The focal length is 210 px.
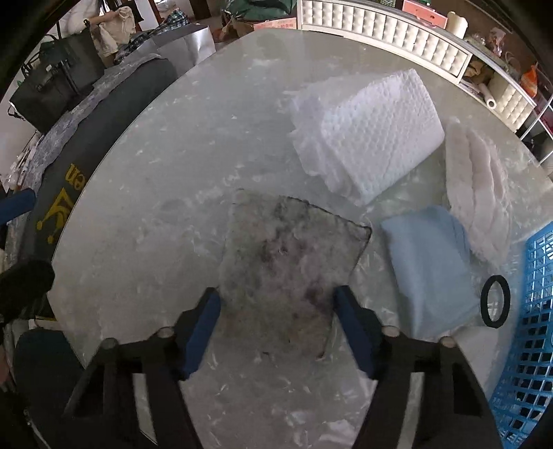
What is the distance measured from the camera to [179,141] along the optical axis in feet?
0.567

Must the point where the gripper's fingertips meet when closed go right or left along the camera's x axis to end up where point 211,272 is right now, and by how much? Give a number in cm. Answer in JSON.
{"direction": "left", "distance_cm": 4.5}

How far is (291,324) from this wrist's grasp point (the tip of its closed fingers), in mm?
21

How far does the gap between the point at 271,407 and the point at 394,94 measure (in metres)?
0.231

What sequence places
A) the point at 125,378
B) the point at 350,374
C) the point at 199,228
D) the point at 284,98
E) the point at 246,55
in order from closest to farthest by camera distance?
the point at 125,378 → the point at 350,374 → the point at 199,228 → the point at 284,98 → the point at 246,55

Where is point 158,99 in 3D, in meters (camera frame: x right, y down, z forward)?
(-0.161, -0.182, 0.206)

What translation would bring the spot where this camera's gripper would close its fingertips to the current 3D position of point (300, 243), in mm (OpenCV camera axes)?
(13, -32, 1)

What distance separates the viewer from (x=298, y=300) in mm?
121

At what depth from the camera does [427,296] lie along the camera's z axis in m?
0.109

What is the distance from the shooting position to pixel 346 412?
9.6cm

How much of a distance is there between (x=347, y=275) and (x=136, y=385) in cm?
18.5

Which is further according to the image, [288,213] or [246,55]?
[246,55]

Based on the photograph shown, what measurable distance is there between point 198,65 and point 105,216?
9.92 inches

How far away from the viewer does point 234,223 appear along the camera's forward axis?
0.140 metres

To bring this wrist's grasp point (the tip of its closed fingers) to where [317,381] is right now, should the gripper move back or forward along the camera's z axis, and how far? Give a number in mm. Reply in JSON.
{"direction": "back", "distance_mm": 23}

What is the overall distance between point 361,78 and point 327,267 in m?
0.135

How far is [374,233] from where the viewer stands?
13.0 cm

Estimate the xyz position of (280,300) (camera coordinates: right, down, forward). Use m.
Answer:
(0.001, 0.039, 0.122)

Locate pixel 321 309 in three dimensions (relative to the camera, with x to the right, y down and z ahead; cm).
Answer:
(2.5, 4.4, 11.8)

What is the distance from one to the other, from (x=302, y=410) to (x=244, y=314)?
0.076m

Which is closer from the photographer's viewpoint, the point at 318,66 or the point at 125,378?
the point at 125,378

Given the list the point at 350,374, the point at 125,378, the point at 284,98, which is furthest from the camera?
the point at 284,98

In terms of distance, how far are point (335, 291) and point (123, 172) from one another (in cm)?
22.6

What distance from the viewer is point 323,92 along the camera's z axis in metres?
0.114

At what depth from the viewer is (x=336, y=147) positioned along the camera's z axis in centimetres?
11.6

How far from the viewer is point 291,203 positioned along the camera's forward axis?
0.453ft
